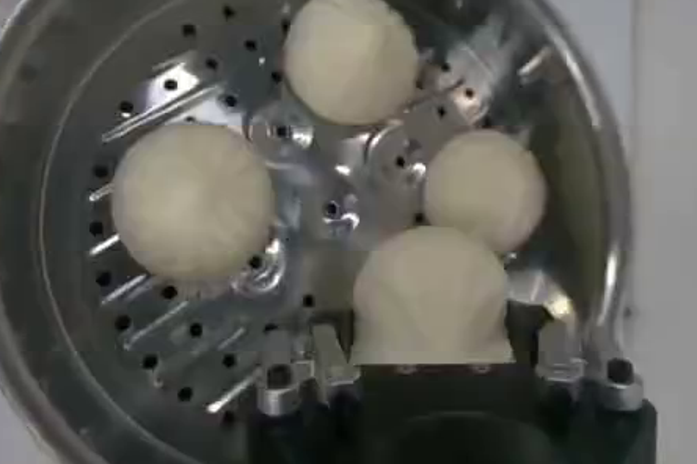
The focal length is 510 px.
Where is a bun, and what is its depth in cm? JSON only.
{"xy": [484, 188], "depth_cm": 27.8}
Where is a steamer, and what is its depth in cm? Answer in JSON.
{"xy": [10, 135], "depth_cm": 20.1}
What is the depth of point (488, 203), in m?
0.278
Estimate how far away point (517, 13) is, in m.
0.282
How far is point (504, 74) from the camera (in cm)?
32.5
